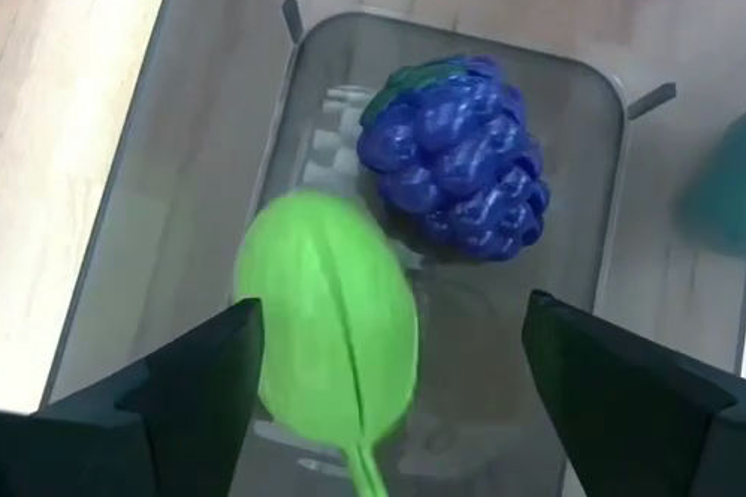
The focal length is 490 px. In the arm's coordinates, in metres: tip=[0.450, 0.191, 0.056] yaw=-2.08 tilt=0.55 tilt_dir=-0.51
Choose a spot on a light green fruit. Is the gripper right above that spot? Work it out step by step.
Light green fruit: at (319, 267)
Going straight down, the gripper lands at: (388, 317)
Gap right in the image ≈ -0.017 m
Gap up in the image ≈ 0.011 m
Image right, in the arm's axes = (cos(yaw), sin(yaw)) = (cos(-2.08), sin(-2.08)) = (-0.487, -0.873)
Image up, in the arm's axes = (-sin(yaw), cos(yaw)) = (0.873, -0.487)
Move = gap right · image right + gap up · image up = -0.017 · (-0.487, -0.873) + 0.011 · (0.873, -0.487) = (0.018, 0.009) m
New position = tip + move = (0.450, 0.191) + (0.018, 0.009) = (0.468, 0.200) m
Distance to move = √(0.018² + 0.009²) = 0.02012 m
Lined up (within 0.02 m)? 0.02012 ≥ 0.02, so no
